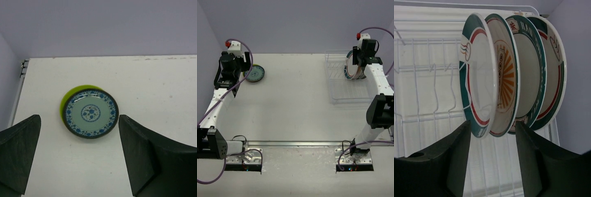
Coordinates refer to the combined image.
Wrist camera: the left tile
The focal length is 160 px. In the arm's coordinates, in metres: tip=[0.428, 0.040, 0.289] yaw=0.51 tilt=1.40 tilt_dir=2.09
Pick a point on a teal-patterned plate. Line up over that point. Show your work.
Teal-patterned plate: pixel (91, 113)
Going straight down, the gripper lands at: (93, 163)
Error right in the picture ≈ 0.000 m
Error up in the picture ≈ 0.124 m
Picture right, in the arm's axes = (cos(yaw), sin(yaw)) = (cos(0.51), sin(0.51)) = (0.873, 0.488)
Picture up, in the arm's axes = (-sin(yaw), cos(yaw)) = (-0.488, 0.873)
Move = error right * picture right + error up * picture up = 0.000 * (0.873, 0.488) + 0.124 * (-0.488, 0.873) = (-0.061, 0.108) m
Target = tip + move = (0.428, 0.040) + (-0.061, 0.108) = (0.367, 0.148) m
Length of the move = sqrt((-0.061)^2 + 0.108^2) = 0.124 m
Lined up before moving (within 0.02 m)? 0.124 >= 0.02, so no
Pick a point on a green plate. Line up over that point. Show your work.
Green plate: pixel (72, 93)
Going straight down, the gripper lands at: (93, 163)
Error right in the picture ≈ -0.056 m
Error up in the picture ≈ 0.192 m
Picture right, in the arm's axes = (cos(yaw), sin(yaw)) = (cos(0.51), sin(0.51)) = (0.873, 0.488)
Picture up, in the arm's axes = (-sin(yaw), cos(yaw)) = (-0.488, 0.873)
Move = error right * picture right + error up * picture up = -0.056 * (0.873, 0.488) + 0.192 * (-0.488, 0.873) = (-0.143, 0.140) m
Target = tip + move = (0.428, 0.040) + (-0.143, 0.140) = (0.285, 0.180) m
Length of the move = sqrt((-0.143)^2 + 0.140^2) = 0.200 m
Lined up before moving (within 0.02 m)? 0.200 >= 0.02, so no
